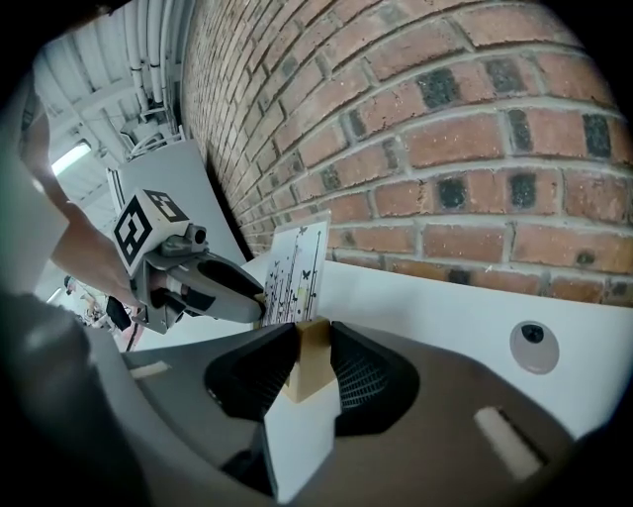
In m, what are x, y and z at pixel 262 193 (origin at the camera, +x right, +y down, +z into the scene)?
(-0.213, -0.230, 0.551)

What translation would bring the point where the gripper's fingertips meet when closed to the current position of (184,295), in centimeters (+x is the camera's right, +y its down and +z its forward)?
(-12.1, -1.0, 0.8)

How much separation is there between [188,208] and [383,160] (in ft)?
2.85

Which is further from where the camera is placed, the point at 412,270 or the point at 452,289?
the point at 412,270

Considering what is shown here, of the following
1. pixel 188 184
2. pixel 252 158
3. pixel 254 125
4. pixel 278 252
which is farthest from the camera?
pixel 188 184

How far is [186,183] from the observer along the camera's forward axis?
0.58 metres

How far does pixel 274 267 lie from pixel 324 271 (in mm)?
225

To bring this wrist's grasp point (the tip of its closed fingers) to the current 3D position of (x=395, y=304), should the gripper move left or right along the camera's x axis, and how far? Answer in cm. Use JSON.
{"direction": "right", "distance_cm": 12.3}

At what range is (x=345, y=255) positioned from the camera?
364 millimetres

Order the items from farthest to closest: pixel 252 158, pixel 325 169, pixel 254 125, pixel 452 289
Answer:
pixel 252 158, pixel 254 125, pixel 325 169, pixel 452 289

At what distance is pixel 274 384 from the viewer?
7.0cm

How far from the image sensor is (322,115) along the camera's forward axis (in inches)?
8.88

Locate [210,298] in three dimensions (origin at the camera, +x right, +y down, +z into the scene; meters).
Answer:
(-0.099, 0.044, 0.120)

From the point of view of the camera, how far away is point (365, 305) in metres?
0.22

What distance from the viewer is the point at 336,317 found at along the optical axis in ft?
0.70

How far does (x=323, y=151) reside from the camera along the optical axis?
26.8 centimetres

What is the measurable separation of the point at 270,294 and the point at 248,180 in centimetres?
63.7

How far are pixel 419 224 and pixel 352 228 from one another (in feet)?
0.45

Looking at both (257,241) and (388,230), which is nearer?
(388,230)

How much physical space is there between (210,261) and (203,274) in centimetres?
4.0

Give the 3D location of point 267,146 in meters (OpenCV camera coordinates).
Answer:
(-0.149, -0.323, 0.390)

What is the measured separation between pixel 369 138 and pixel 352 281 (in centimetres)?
25.4

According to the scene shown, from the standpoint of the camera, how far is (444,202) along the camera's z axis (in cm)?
16.3

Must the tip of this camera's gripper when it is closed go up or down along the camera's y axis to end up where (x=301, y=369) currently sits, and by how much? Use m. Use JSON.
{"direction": "down", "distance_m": 0.036}

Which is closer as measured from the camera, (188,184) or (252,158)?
(252,158)

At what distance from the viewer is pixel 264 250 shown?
83.2cm

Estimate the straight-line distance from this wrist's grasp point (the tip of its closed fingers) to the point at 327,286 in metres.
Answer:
0.19
